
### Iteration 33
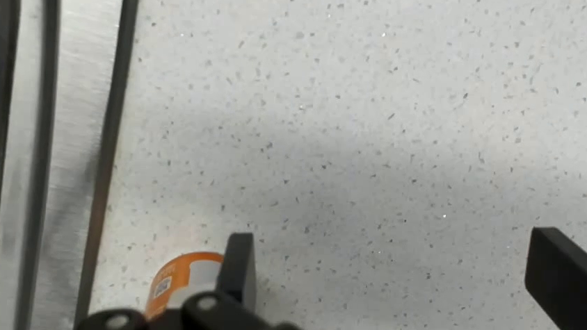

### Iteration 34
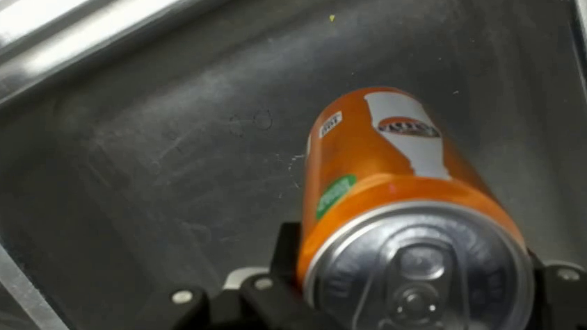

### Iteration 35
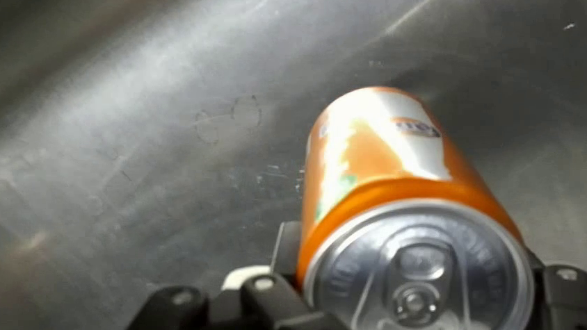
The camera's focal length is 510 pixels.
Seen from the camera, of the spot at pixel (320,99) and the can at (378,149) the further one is the spot at pixel (320,99).
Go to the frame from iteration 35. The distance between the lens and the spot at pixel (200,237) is 26.9cm.
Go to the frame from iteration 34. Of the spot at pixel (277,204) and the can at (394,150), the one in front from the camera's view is the can at (394,150).
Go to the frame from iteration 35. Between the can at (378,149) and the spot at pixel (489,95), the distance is 11.2cm.
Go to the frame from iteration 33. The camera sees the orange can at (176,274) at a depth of 25.6cm.
